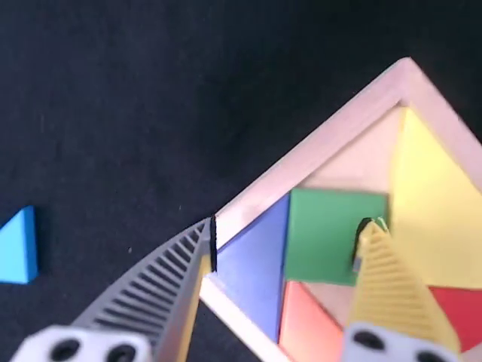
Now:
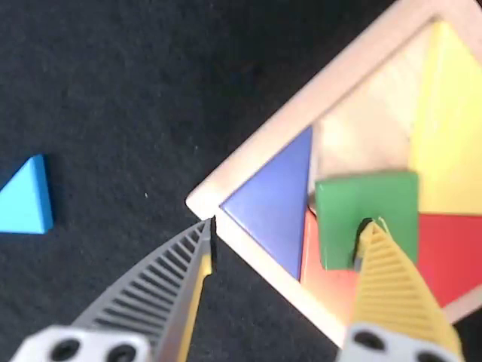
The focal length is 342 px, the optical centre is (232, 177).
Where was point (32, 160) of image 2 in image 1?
[22, 211]
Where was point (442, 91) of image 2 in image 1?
[410, 169]
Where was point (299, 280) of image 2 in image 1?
[278, 342]
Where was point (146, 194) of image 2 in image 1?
[130, 249]
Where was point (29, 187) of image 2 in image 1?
[18, 238]
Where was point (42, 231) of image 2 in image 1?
[26, 281]
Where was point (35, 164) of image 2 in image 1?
[25, 216]
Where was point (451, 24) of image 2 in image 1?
[415, 110]
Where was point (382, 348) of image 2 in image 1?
on the gripper
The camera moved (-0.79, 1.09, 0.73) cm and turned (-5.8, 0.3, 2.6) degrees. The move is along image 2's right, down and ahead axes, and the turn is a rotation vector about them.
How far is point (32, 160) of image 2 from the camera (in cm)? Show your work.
Same point in image 1: (22, 211)
Lens distortion: small
With the camera's turn undone = (22, 211) rotated by (5.8, -0.3, -2.6) degrees = (22, 186)
Parallax in y = 186 − 160 = 26 px
Pixels from centre = 186 − 177 = 9 px
Depth = (focal length × move down − pixels from centre × move ahead) / parallax = (342 × 1.09 − 9 × 0.73) / 26 = (372.78 − 6.57) / 26 = 366.21 / 26 = 14.1 cm
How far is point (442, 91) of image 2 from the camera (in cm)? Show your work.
Same point in image 1: (410, 169)
Lens distortion: small
With the camera's turn undone = (410, 169) rotated by (5.8, -0.3, -2.6) degrees = (408, 126)
Parallax in y = 126 − 91 = 35 px
Pixels from centre = 126 − 177 = -51 px
Depth = (focal length × move down − pixels from centre × move ahead) / parallax = (342 × 1.09 − (-51) × 0.73) / 35 = (372.78 − (-37.23)) / 35 = 410.01 / 35 = 11.7 cm
